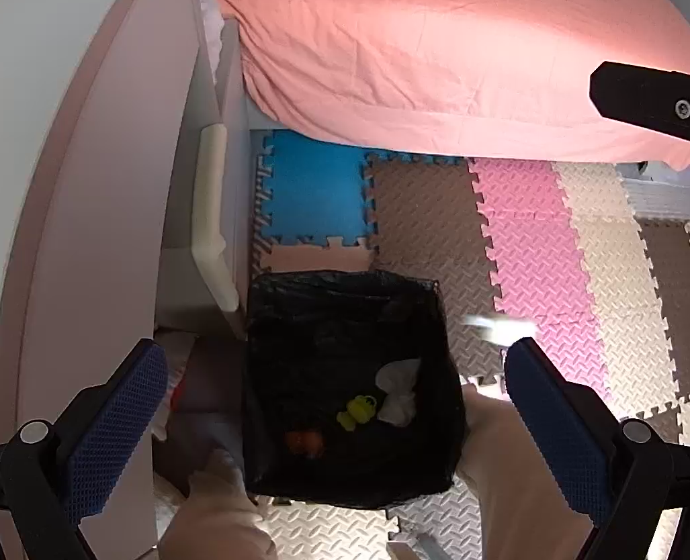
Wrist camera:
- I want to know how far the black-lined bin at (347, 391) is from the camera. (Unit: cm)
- Roughly 78.8 cm from the viewpoint.
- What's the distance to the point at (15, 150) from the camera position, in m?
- Roughly 0.121 m from the viewpoint.
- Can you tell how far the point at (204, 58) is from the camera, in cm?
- Somewhere near 40.9 cm.
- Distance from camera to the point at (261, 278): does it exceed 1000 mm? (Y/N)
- N
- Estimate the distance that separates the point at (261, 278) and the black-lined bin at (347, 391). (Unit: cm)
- Straight line: 29.2 cm.
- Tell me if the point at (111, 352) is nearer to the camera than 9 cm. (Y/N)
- N
